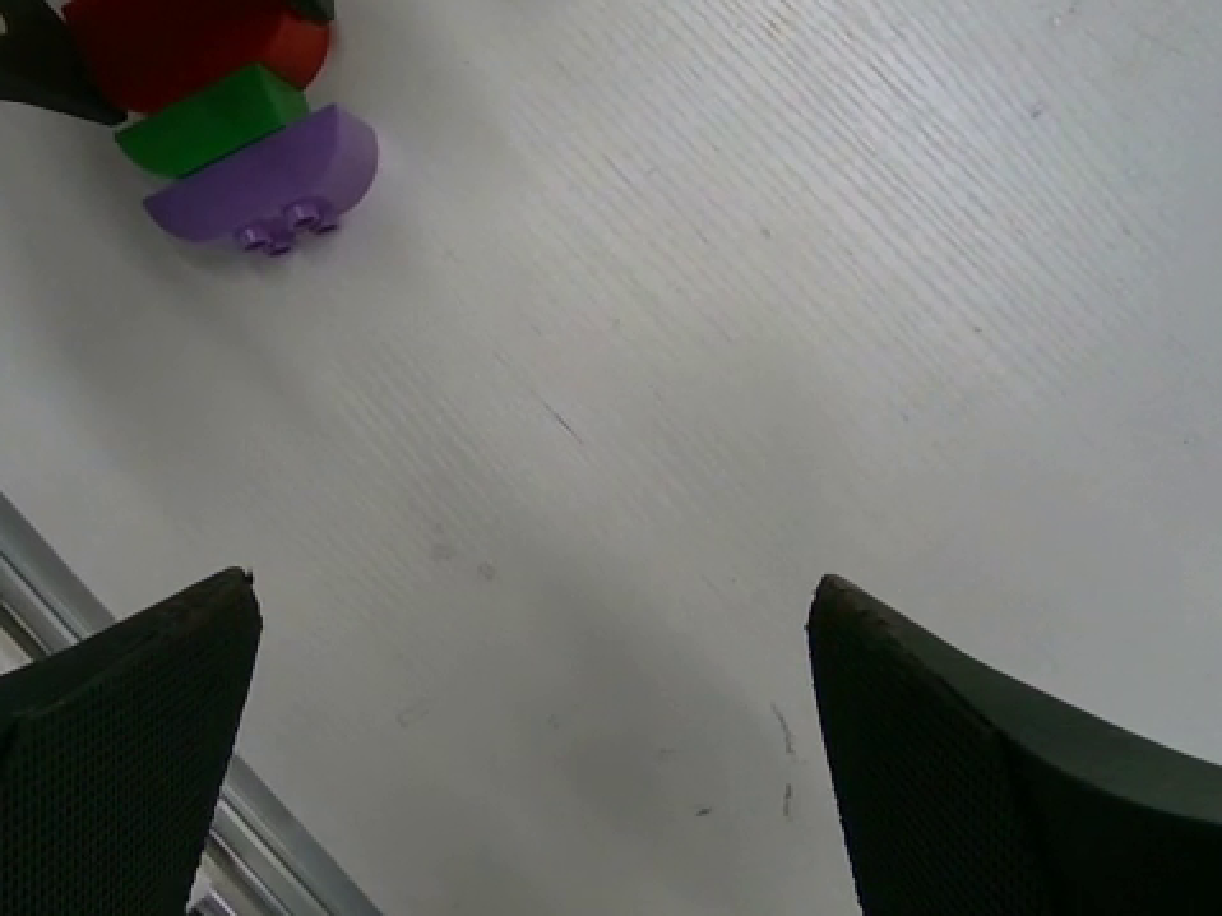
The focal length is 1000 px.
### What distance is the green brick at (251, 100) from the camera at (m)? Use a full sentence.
Seen from the camera, the green brick at (251, 100) lies at a depth of 0.277 metres.

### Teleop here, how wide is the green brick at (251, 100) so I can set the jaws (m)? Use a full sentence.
The width of the green brick at (251, 100) is 0.019 metres.

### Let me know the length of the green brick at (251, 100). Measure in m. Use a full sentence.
Judging from the image, the green brick at (251, 100) is about 0.049 metres long.

